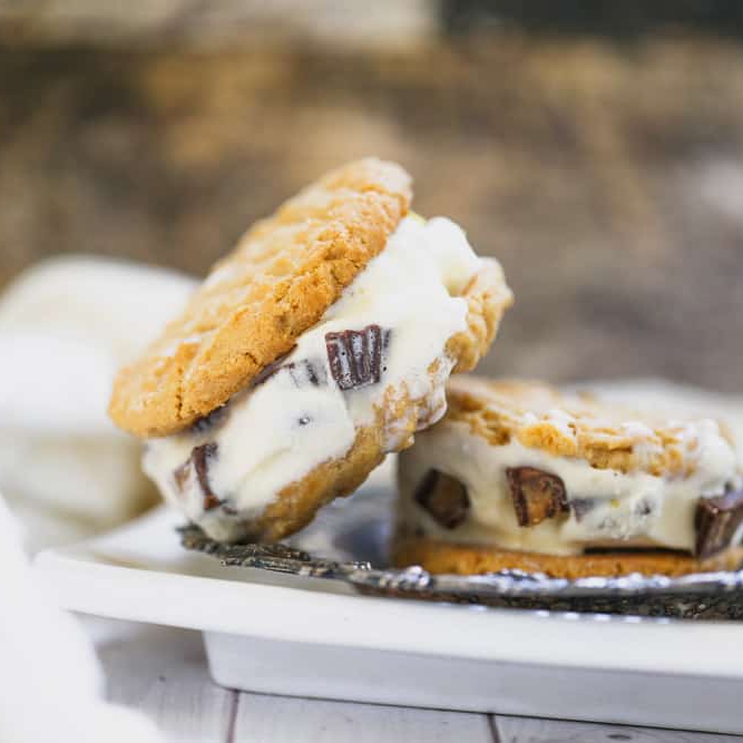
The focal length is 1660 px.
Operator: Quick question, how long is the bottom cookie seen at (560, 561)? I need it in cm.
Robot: ~6.6 cm
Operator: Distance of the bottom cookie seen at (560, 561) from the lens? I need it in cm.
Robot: ~31.2 cm
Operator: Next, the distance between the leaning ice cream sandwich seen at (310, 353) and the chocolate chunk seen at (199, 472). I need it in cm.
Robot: ~3.4 cm
